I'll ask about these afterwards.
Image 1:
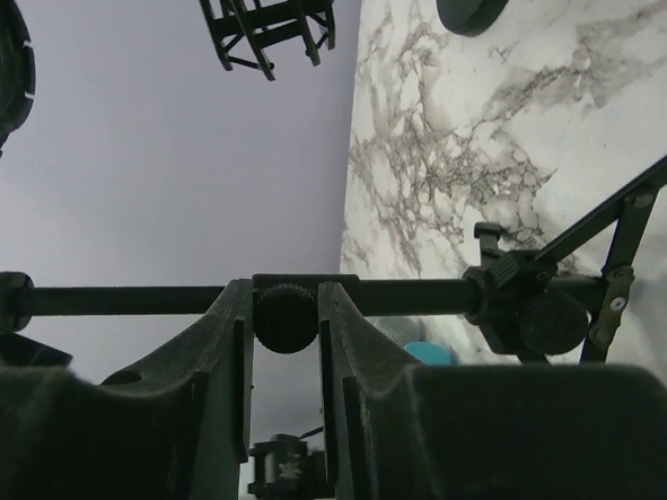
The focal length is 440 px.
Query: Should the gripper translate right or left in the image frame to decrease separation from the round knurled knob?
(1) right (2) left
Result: 1
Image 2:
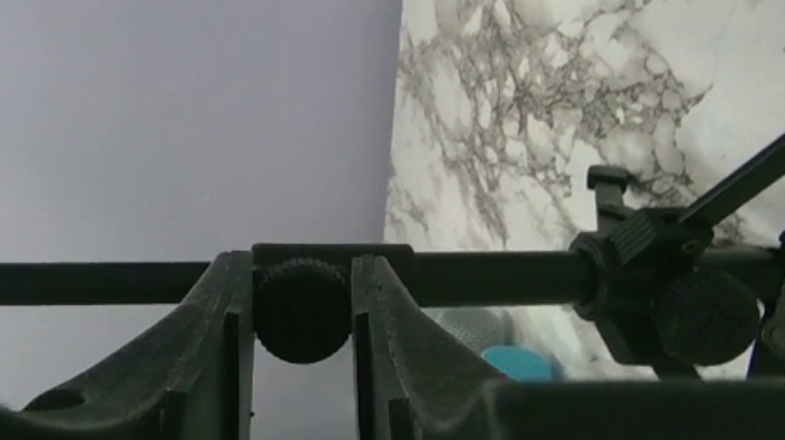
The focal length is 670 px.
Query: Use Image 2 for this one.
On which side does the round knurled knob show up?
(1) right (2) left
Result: 1
